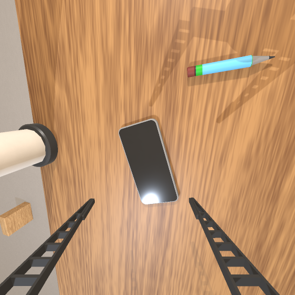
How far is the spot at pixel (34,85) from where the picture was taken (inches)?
11.5 in
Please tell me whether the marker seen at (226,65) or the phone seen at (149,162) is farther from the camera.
the phone
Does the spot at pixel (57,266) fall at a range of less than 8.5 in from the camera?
no
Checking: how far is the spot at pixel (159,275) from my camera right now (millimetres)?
323 mm
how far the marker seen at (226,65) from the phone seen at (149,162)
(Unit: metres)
0.171 m
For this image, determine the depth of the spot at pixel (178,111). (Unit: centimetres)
23.0 cm
